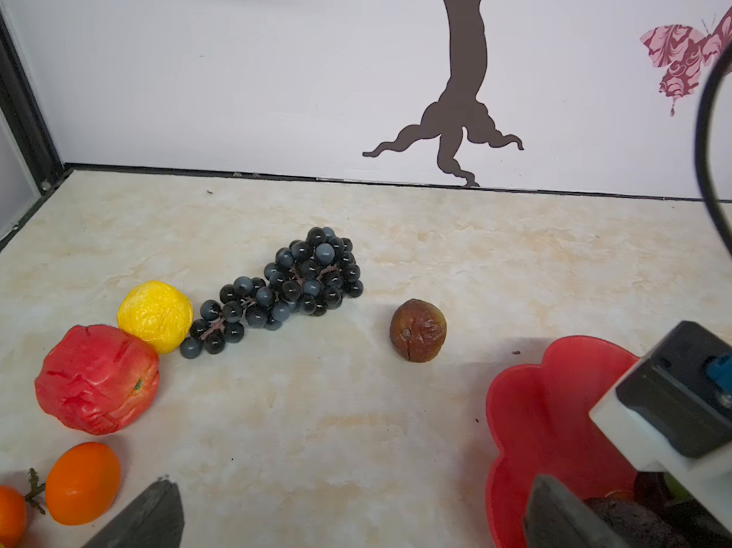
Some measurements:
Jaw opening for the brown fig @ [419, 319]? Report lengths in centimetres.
I'd put it at 4.7 centimetres.
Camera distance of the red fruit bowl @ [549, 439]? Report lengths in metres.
About 0.308 metres from the camera.
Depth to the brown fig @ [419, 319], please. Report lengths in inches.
The depth is 13.4 inches.
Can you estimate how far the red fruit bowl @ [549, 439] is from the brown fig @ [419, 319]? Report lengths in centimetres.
Around 13.1 centimetres, point to point.
